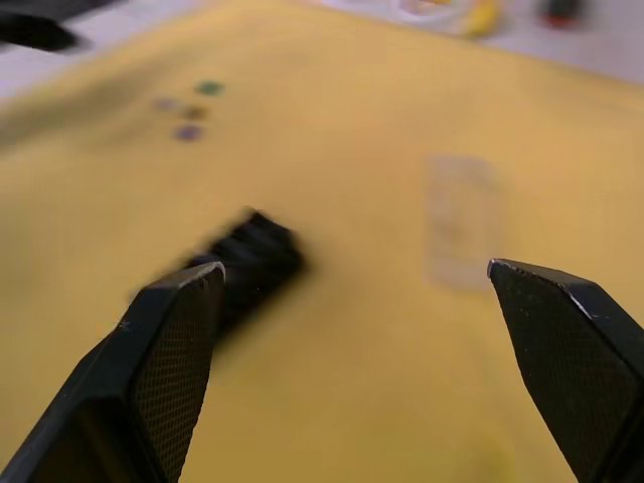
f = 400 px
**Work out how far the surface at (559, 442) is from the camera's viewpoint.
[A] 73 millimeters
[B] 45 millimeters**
A

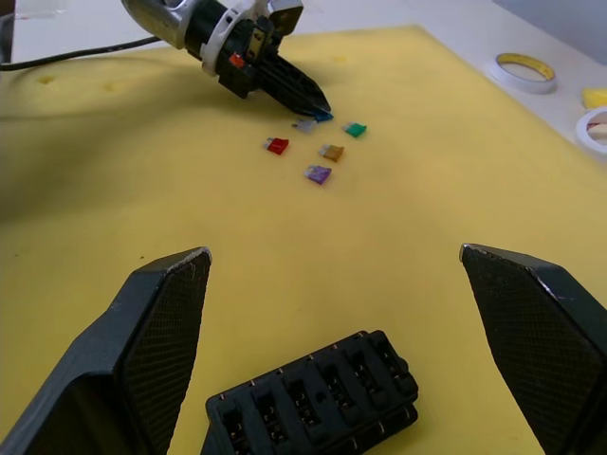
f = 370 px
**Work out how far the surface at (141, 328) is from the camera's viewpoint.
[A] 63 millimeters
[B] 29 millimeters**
A

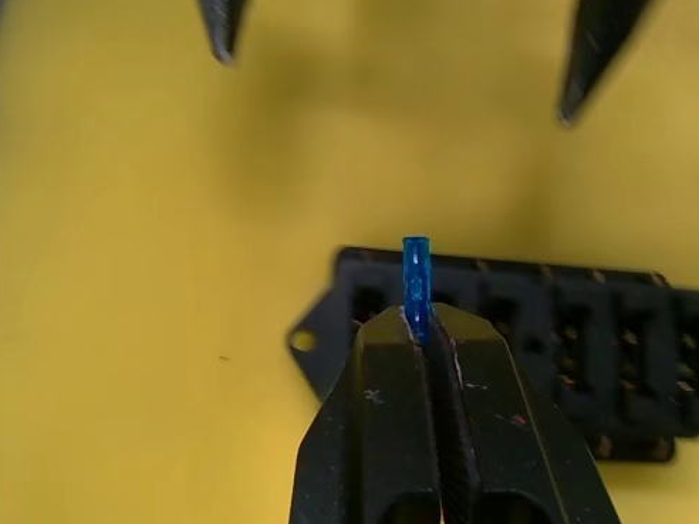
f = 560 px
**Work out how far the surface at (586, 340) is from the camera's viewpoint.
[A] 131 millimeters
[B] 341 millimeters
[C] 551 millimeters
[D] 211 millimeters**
A

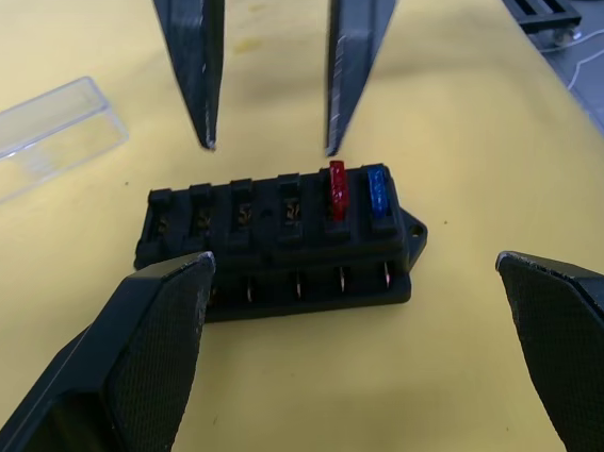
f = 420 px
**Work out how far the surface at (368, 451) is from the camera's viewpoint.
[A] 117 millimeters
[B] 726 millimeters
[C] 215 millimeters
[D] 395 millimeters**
A

